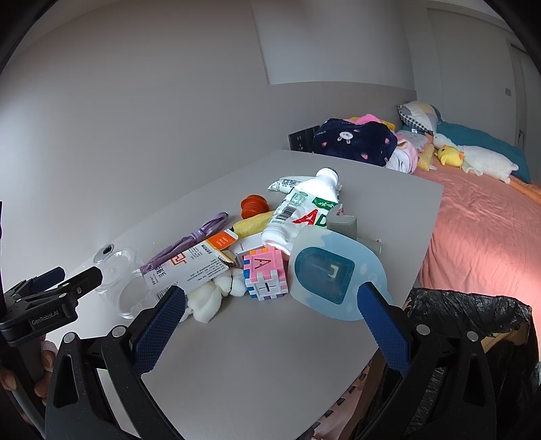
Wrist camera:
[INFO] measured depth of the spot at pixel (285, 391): 13.0 centimeters
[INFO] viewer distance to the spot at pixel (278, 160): 55.7 centimeters
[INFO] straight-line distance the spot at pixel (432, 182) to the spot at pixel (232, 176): 48.3 centimeters
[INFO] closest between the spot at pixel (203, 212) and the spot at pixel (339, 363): the spot at pixel (339, 363)
